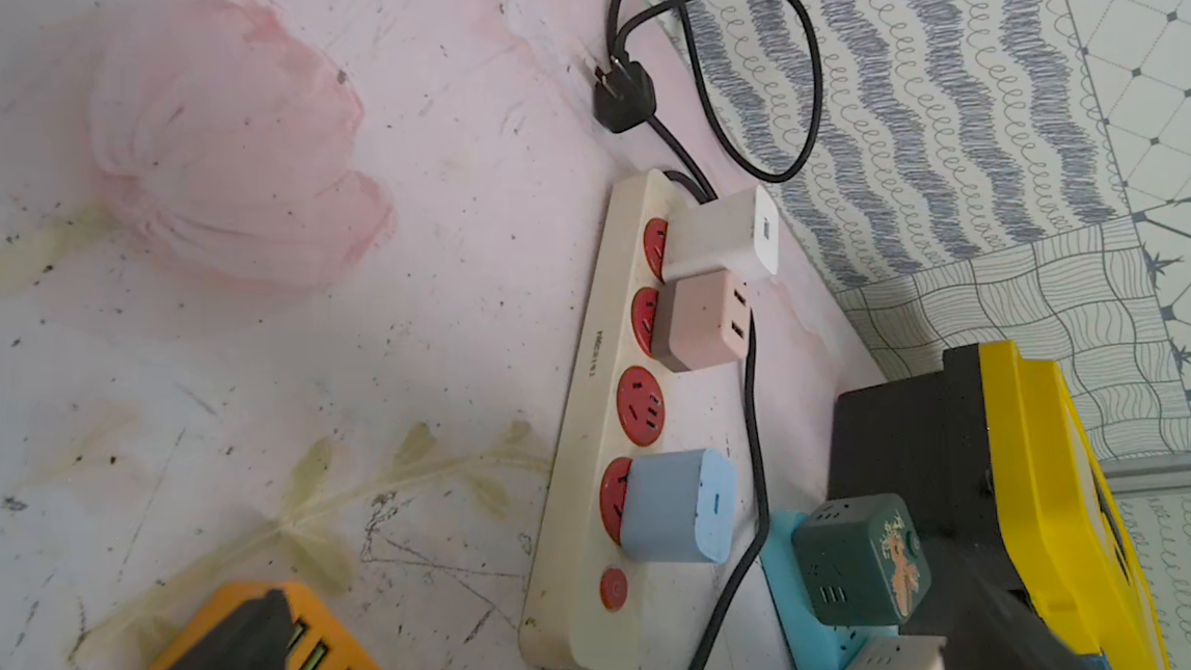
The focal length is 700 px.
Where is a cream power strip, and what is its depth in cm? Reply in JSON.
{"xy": [586, 584], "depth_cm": 29.5}
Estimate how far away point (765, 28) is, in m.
0.583
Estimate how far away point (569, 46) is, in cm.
44.5
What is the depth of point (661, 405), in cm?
36.3
